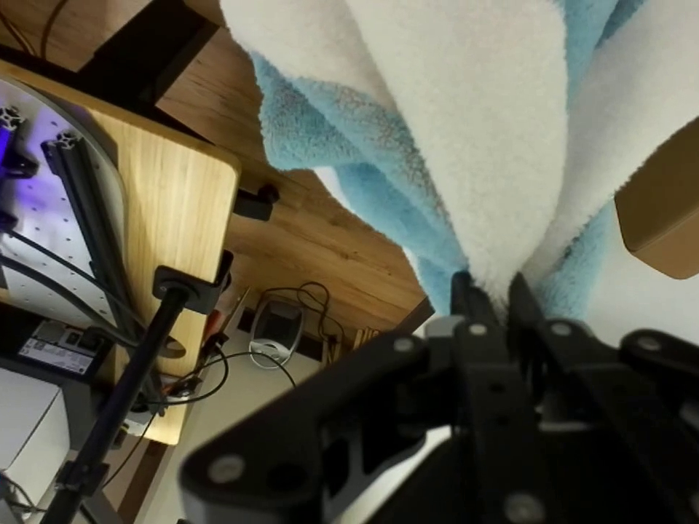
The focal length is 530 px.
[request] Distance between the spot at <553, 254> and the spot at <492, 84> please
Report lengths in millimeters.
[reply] 52 millimeters.
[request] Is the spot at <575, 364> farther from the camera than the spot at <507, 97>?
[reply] Nope.
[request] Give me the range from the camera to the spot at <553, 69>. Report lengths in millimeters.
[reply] 140 millimeters.
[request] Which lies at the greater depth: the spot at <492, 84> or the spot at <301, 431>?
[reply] The spot at <492, 84>.
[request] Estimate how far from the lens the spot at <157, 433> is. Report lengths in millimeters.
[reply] 1269 millimeters.
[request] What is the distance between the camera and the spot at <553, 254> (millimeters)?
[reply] 152 millimeters.
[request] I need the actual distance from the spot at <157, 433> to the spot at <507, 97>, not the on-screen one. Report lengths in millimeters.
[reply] 1300 millimeters.
